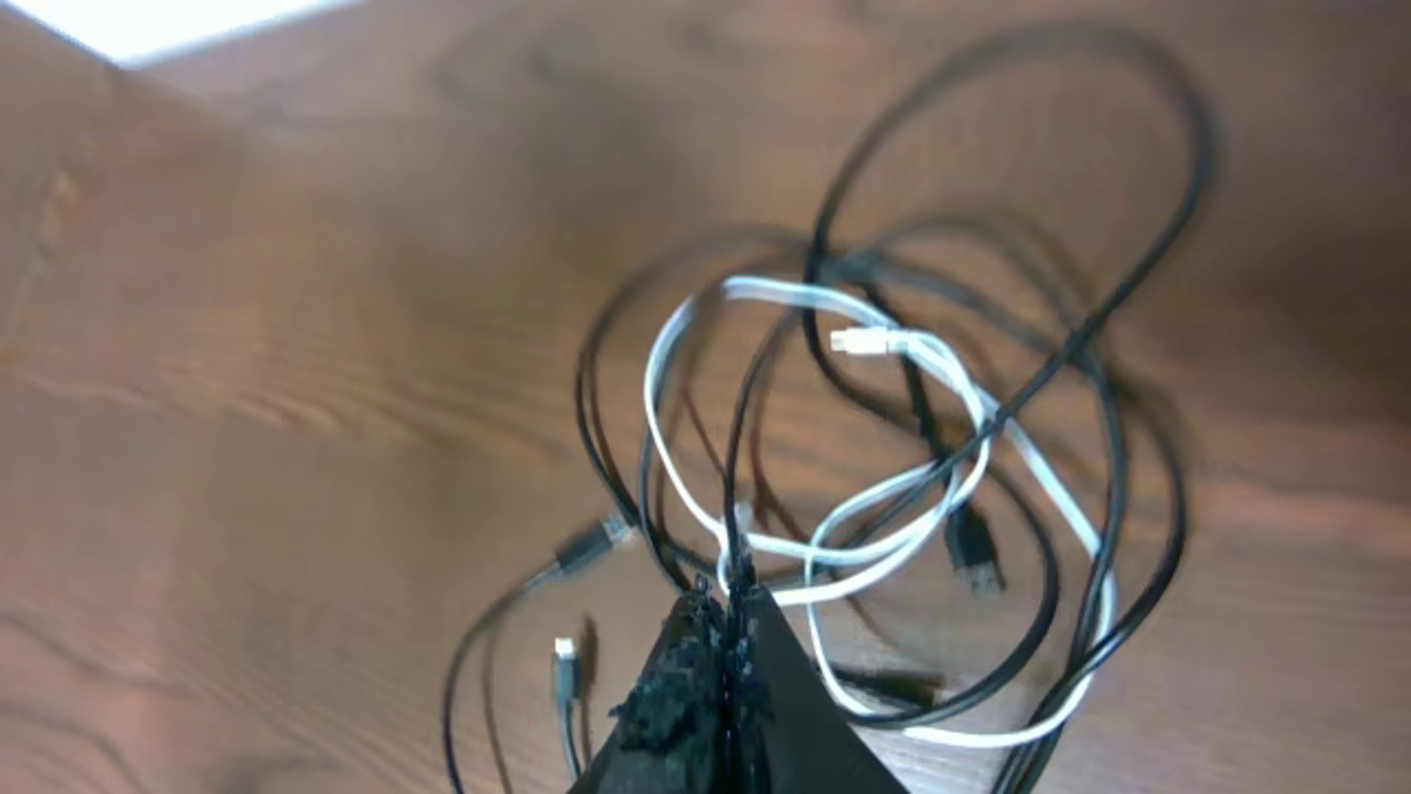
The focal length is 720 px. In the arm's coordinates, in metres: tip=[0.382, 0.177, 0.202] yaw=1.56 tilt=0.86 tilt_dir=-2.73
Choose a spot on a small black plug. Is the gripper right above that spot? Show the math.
Small black plug: at (966, 528)
Where the gripper would land: (935, 645)
Gap right in the image ≈ 0.017 m
Gap up in the image ≈ 0.043 m
Image right, in the arm's axes = (cos(yaw), sin(yaw)) = (cos(1.56), sin(1.56)) = (0.011, 1.000)
Image up, in the arm's axes = (-sin(yaw), cos(yaw)) = (-1.000, 0.011)
Move = gap right · image right + gap up · image up = 0.017 · (0.011, 1.000) + 0.043 · (-1.000, 0.011) = (-0.043, 0.017) m
Target = tip + move = (0.382, 0.177) + (-0.043, 0.017) = (0.339, 0.194) m
Distance to move = √((-0.043)² + 0.017²) = 0.046 m
Lined up (within 0.02 m)? 0.046 ≥ 0.02, so no
